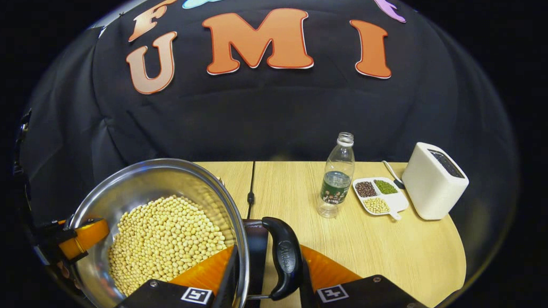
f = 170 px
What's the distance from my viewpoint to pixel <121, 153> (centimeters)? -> The depth is 59.7 centimetres.
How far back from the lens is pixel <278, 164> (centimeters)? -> It's roughly 59.6 centimetres from the lens.
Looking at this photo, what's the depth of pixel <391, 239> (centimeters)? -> Its depth is about 27.7 centimetres.
